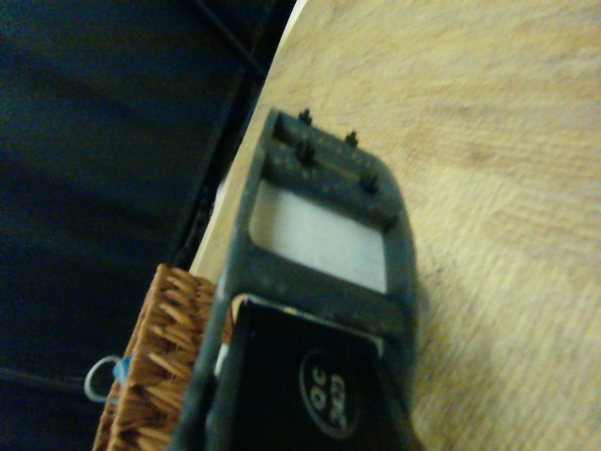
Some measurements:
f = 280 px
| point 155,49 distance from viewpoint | 52 cm |
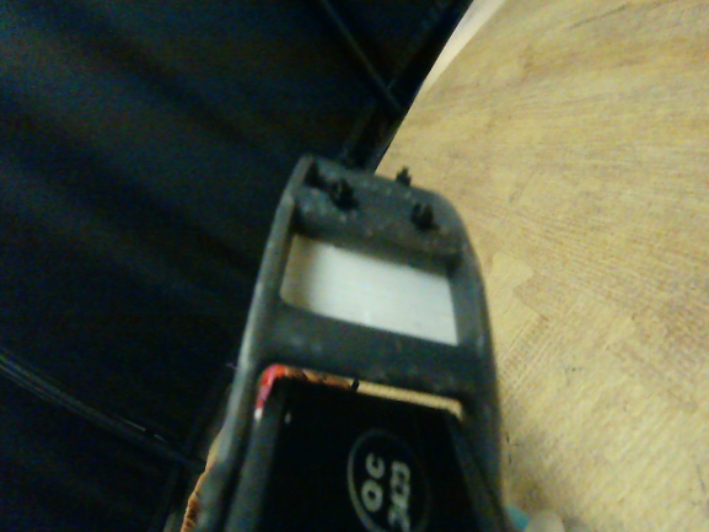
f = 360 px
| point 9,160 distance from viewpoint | 45 cm |
